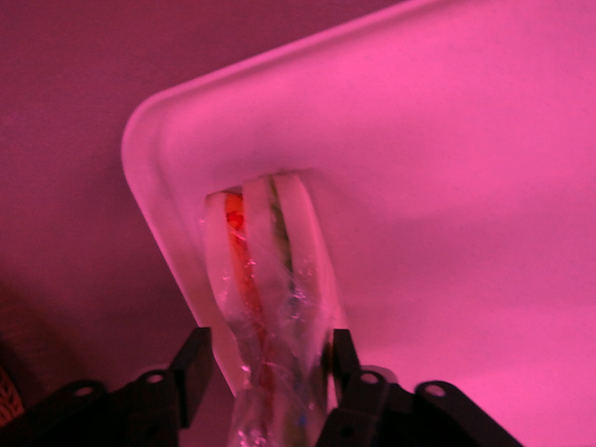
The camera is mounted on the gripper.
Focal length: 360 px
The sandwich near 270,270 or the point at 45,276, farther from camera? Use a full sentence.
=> Ranking the sandwich near 270,270 and the point at 45,276 by depth, the farther comes out as the point at 45,276.
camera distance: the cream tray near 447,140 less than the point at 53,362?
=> Yes
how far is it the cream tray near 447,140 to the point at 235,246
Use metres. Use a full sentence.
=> The 3D distance between the cream tray near 447,140 and the point at 235,246 comes to 0.102 m.
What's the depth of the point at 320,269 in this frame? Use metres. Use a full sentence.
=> Looking through the camera, the point at 320,269 is about 0.147 m away.
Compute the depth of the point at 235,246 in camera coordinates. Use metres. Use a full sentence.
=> Looking through the camera, the point at 235,246 is about 0.152 m away.
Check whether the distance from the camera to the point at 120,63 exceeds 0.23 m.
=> No
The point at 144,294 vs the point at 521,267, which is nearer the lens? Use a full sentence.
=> Looking at the point at 144,294 and the point at 521,267, the camera sits closer to the point at 521,267.
